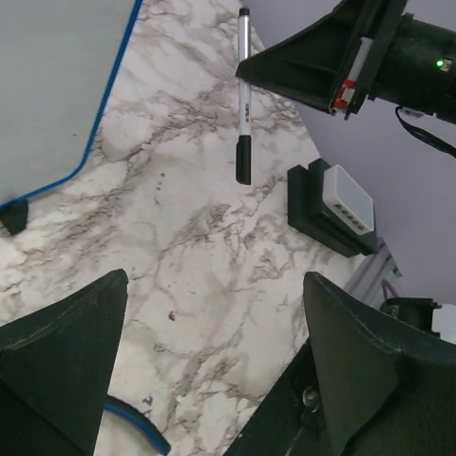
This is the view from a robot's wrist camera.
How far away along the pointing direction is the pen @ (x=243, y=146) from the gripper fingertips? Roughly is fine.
About 7 inches along the axis.
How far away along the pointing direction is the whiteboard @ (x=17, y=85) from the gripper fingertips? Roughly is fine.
About 4 inches along the axis.
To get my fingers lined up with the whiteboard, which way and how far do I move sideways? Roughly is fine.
For the whiteboard: 4 inches to the left.
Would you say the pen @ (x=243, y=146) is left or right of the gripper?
My answer: right.
